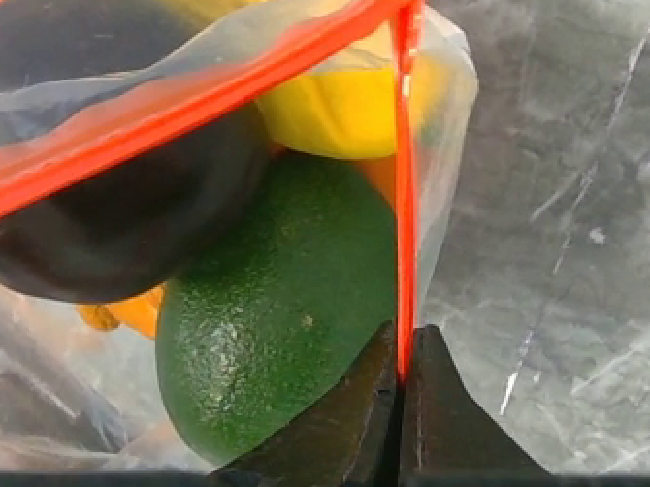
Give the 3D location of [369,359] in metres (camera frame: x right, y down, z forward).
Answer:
(0.007, 0.018, 0.119)

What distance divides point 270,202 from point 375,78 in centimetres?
4.0

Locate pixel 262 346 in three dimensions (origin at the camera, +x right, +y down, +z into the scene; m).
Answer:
(-0.013, 0.023, 0.175)

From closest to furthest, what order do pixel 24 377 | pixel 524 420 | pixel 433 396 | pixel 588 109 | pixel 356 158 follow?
pixel 433 396 → pixel 356 158 → pixel 588 109 → pixel 524 420 → pixel 24 377

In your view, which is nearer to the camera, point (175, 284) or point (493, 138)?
point (175, 284)

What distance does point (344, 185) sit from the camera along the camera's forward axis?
185 mm

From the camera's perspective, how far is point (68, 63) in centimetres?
14.9

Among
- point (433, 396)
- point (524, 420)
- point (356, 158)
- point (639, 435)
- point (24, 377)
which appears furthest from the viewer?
point (24, 377)

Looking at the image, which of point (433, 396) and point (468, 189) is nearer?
point (433, 396)

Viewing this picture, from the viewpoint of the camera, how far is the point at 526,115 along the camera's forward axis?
9.22 inches

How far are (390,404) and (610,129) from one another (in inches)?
5.82

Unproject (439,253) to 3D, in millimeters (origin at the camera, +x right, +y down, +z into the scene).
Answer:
(42, 3, 275)

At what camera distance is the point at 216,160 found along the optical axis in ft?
0.532

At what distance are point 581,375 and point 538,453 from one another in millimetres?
41

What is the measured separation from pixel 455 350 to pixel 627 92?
119 millimetres

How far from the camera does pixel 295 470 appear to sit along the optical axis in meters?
0.079

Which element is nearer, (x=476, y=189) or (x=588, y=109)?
(x=588, y=109)

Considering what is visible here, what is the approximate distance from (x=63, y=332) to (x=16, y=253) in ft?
1.178

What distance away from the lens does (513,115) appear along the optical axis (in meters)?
0.237

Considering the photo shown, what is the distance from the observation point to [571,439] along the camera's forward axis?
0.262 m

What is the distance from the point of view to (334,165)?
0.612 ft

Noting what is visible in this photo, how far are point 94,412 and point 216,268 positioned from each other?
358 mm

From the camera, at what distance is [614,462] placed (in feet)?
0.832
